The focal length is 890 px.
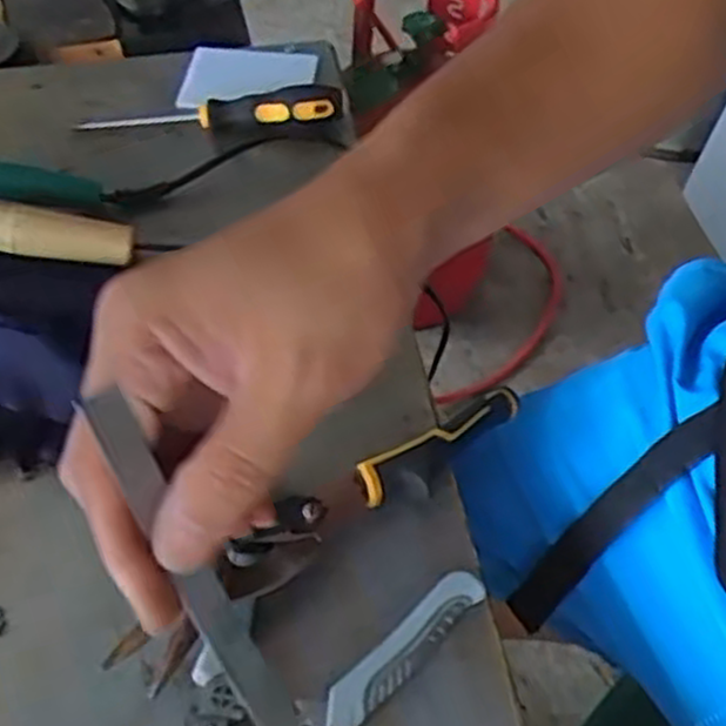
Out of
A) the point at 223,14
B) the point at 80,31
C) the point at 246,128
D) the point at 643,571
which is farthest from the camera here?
the point at 223,14

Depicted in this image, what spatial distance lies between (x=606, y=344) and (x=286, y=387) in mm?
1474

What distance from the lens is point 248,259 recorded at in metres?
0.249

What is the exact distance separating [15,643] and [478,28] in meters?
0.976

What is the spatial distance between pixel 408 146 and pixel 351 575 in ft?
0.827

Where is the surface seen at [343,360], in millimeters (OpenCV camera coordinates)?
(-5, -1, 254)

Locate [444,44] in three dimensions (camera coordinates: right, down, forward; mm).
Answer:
(116, -455, 1231)

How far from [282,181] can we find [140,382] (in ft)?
1.376

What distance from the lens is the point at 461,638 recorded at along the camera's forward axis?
1.412 ft

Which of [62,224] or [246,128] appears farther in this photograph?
[246,128]

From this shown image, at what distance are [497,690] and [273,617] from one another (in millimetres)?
111

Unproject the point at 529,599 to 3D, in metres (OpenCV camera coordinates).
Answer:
(0.096, 0.135, 0.518)

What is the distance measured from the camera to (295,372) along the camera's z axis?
9.75 inches

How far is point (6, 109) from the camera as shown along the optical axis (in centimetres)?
67.5

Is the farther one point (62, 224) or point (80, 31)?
point (80, 31)

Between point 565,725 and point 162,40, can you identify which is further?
point 565,725

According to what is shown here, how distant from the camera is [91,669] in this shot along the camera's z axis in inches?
16.73

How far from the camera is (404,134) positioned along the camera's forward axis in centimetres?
27.9

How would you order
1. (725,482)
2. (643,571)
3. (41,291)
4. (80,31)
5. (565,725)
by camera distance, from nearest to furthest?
(725,482), (643,571), (41,291), (80,31), (565,725)

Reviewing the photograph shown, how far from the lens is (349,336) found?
254 millimetres

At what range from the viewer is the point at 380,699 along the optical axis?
1.322 feet

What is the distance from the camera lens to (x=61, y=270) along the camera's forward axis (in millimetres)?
554
